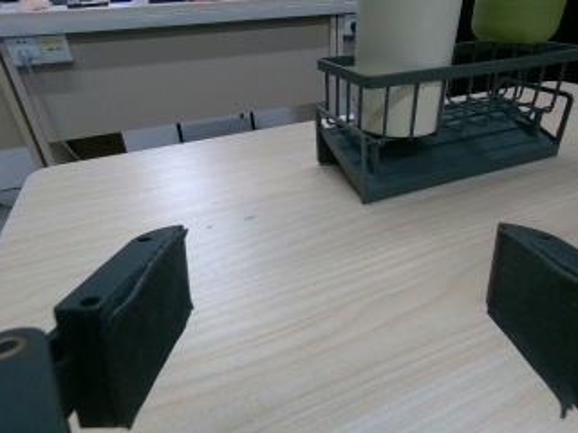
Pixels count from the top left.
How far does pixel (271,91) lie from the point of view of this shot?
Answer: About 163.5 centimetres from the camera.
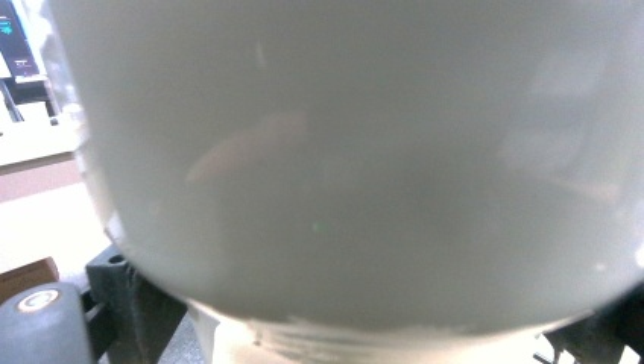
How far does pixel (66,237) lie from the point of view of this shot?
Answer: About 115.8 centimetres from the camera.
